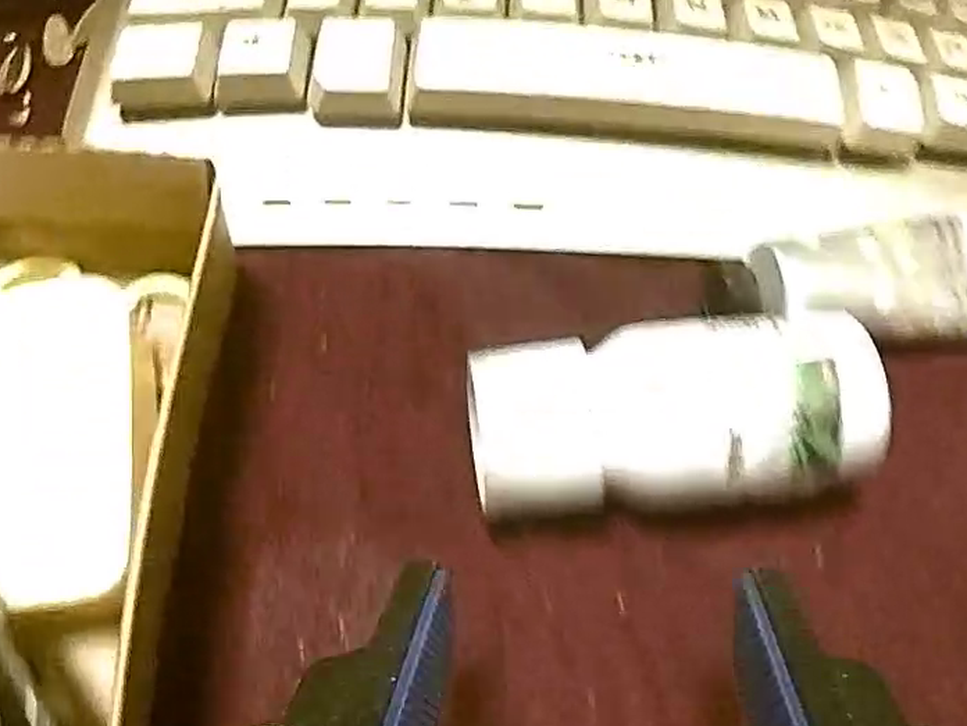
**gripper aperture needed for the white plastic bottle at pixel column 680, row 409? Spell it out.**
Thirty-five millimetres.

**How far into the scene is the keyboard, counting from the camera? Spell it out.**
One hundred eighty-eight millimetres.

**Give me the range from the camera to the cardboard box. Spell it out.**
One hundred fifty-six millimetres.

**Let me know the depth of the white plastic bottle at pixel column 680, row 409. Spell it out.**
One hundred fifty-one millimetres.

